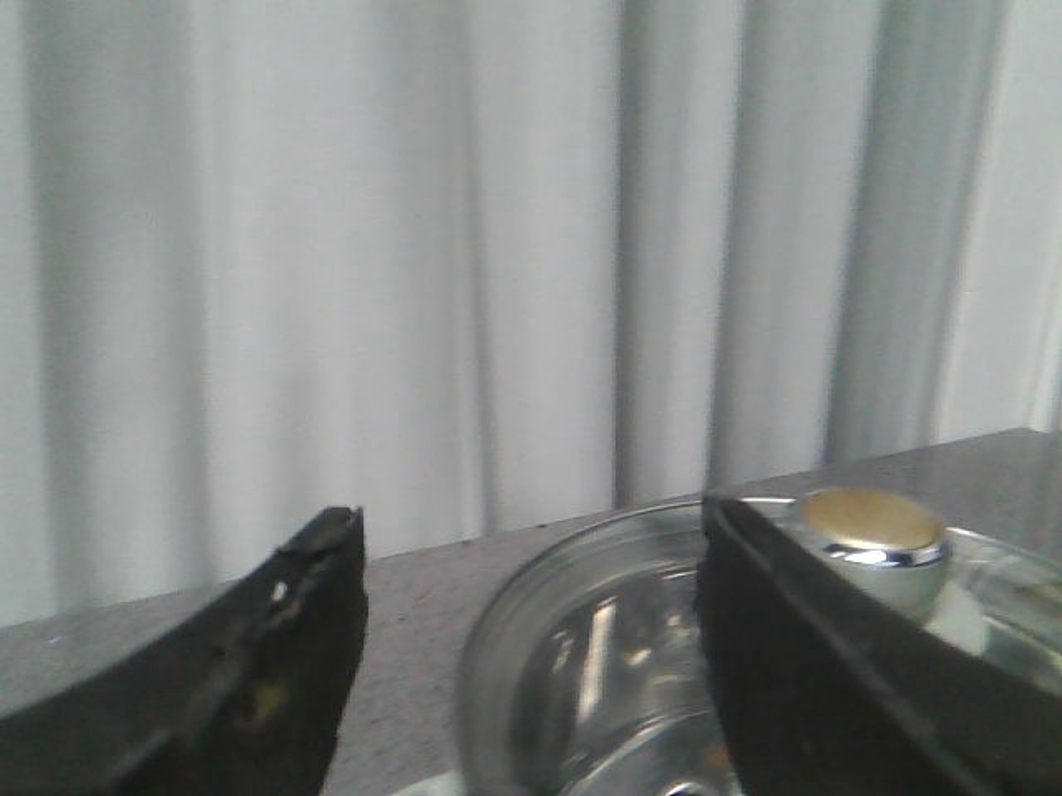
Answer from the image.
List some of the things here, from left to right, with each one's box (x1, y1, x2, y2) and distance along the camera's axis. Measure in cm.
- white curtain: [0, 0, 1062, 624]; 58.7 cm
- glass pot lid: [458, 501, 1062, 796]; 36.2 cm

